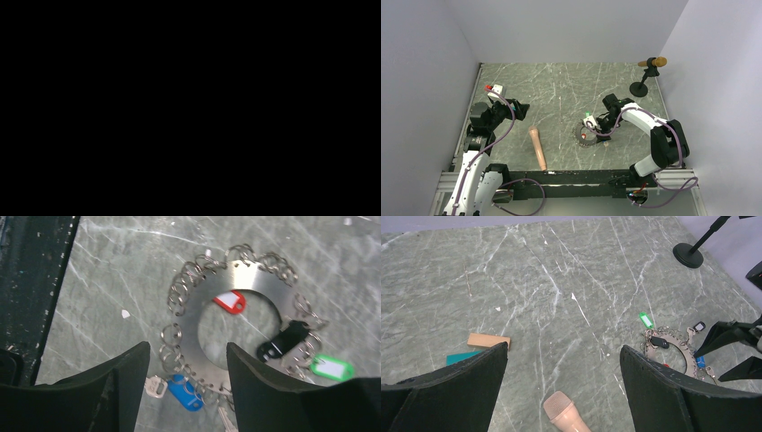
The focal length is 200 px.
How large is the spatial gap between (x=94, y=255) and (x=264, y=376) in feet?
0.65

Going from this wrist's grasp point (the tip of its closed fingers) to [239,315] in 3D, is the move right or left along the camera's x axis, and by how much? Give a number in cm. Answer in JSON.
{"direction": "right", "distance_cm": 5.4}

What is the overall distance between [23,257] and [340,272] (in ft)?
1.07

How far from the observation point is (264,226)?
195 millimetres

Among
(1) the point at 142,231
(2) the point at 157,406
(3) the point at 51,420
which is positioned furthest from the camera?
(2) the point at 157,406

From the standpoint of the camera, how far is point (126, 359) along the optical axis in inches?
4.18

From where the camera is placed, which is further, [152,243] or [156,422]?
[156,422]

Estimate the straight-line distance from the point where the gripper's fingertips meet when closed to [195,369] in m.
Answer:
0.07

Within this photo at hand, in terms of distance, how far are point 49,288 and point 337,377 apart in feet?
1.05

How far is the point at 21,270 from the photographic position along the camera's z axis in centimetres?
19.9

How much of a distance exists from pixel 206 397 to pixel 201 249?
158 millimetres

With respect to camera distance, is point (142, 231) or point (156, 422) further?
point (156, 422)

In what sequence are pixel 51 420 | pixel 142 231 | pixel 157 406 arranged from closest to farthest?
pixel 51 420 → pixel 142 231 → pixel 157 406

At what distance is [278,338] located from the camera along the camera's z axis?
0.643 feet

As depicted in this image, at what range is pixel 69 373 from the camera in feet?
0.70

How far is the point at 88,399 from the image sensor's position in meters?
0.07

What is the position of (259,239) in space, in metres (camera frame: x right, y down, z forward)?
(0.066, -0.084, 0.196)

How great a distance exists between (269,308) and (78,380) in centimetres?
18.2

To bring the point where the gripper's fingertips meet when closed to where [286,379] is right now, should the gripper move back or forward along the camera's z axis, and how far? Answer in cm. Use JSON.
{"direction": "back", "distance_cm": 7.0}

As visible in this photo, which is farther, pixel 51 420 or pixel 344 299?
pixel 344 299

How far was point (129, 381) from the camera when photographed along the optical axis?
0.11 m

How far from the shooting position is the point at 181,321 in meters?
0.21

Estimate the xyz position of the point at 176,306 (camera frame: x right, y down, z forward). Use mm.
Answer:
(-19, -18, 204)

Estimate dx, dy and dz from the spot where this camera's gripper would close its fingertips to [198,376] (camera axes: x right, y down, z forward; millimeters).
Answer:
(10, 39, 62)

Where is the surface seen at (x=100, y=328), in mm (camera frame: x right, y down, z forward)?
(-100, 5, 208)

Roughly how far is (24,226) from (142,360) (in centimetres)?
19.3

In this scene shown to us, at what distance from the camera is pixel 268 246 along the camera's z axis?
197 millimetres
